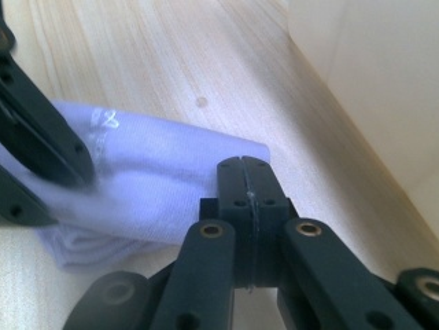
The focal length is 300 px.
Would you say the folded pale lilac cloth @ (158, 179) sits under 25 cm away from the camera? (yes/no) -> Yes
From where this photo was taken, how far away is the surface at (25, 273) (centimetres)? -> 12 cm, roughly.
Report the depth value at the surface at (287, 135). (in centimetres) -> The depth is 13 cm.
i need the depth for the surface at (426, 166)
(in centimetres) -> Roughly 10 cm from the viewpoint.
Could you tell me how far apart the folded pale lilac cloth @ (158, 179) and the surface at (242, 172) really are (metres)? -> They're about 0.03 m apart.
